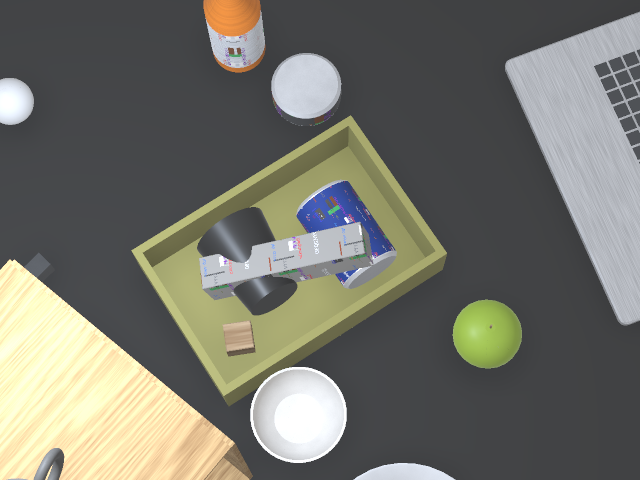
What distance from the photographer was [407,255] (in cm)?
169.8

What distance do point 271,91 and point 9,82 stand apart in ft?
1.038

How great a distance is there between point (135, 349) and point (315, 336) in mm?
225

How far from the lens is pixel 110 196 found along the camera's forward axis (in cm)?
172.6

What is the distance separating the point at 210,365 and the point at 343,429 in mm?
167

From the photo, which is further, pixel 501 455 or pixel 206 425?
pixel 501 455

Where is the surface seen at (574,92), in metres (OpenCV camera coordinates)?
(0.311, -0.180, 1.741)

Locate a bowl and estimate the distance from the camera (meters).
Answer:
(298,414), 1.648 meters

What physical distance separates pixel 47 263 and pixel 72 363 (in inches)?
12.80

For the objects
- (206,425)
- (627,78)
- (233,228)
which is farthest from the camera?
(627,78)

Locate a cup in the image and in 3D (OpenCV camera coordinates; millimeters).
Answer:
(238, 249), at (-92, 11, 1614)

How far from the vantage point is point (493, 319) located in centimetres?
160.6

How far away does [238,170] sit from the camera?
5.685 ft

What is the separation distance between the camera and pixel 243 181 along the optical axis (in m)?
1.650

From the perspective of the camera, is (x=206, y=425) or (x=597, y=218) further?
(x=597, y=218)

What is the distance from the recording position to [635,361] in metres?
1.664

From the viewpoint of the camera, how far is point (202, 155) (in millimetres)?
1738

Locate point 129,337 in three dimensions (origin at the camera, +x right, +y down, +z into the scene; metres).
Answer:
(-0.224, 0.115, 1.679)

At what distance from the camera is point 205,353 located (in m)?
1.597
